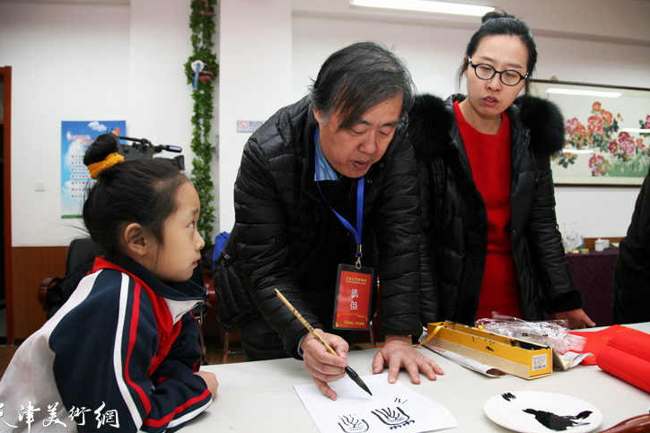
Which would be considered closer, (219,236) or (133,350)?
(133,350)

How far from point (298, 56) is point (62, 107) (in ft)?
7.60

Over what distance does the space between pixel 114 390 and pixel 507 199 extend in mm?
1282

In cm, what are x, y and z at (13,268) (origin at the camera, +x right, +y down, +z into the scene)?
(-289, 48, 398)

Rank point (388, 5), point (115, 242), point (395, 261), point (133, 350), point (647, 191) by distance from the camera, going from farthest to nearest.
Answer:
point (388, 5), point (647, 191), point (395, 261), point (115, 242), point (133, 350)

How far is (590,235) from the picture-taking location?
15.5ft

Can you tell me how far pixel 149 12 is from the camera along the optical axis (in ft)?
13.0

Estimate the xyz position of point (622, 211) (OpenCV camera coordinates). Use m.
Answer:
(3.46, -0.06, 4.76)

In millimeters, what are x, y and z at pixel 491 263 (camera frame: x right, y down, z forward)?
(574, 160, 1426)

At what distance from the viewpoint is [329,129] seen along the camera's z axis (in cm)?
103

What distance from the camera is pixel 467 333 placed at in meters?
1.12

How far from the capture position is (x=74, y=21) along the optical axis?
405 cm

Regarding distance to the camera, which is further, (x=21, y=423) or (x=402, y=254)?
(x=402, y=254)

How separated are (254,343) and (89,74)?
3.87 metres

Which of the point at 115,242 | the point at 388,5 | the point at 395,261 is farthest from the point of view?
the point at 388,5

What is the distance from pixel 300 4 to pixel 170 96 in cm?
154

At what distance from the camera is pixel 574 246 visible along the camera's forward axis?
423 cm

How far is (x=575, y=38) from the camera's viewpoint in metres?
4.70

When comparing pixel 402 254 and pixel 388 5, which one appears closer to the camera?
pixel 402 254

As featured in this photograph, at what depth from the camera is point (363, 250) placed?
1293 mm

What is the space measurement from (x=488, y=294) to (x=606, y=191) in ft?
14.0

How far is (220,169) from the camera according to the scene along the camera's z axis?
3777mm

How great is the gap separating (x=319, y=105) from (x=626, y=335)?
96 cm
